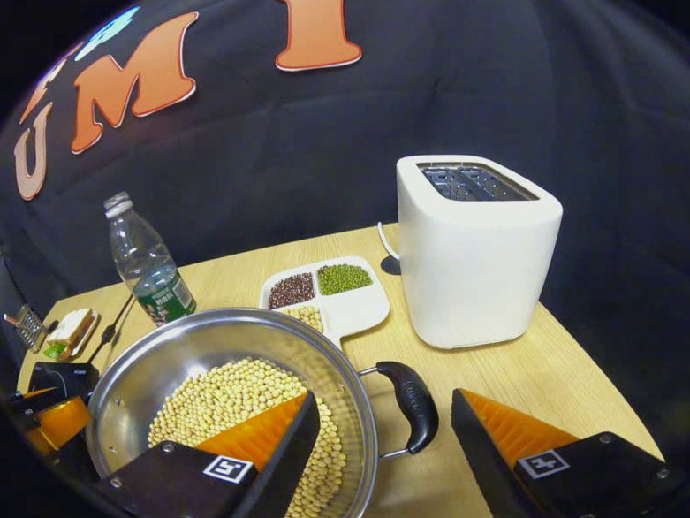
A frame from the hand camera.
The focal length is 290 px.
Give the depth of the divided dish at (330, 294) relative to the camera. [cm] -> 34.9 cm
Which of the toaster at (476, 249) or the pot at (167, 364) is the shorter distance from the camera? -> The toaster
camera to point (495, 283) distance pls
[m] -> 0.205 m
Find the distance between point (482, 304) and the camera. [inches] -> 8.6 in
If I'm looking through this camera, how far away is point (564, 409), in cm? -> 16.4 cm
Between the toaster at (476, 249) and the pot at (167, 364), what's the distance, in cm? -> 32.5 cm
